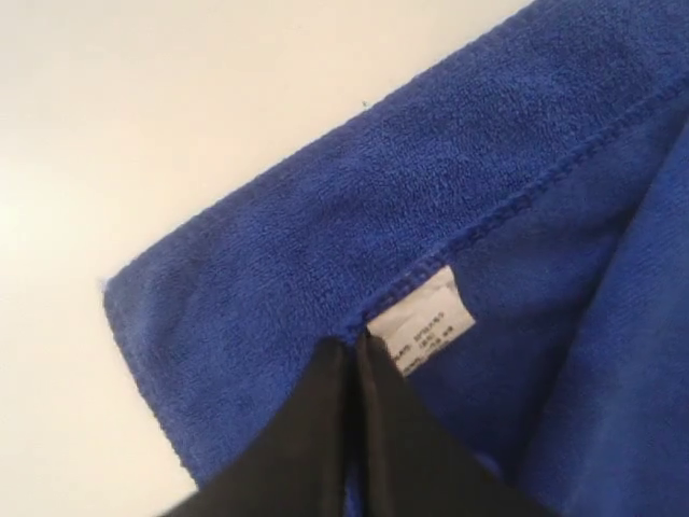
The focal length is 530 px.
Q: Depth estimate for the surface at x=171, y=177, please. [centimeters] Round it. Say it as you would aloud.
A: Eighteen centimetres
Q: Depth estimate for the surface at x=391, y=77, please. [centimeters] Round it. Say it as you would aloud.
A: Seventeen centimetres
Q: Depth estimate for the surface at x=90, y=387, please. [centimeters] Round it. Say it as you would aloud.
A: Seventeen centimetres
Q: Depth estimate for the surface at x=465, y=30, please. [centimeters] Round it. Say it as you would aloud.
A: Seventeen centimetres
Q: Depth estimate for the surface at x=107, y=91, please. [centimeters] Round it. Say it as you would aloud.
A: Eighteen centimetres
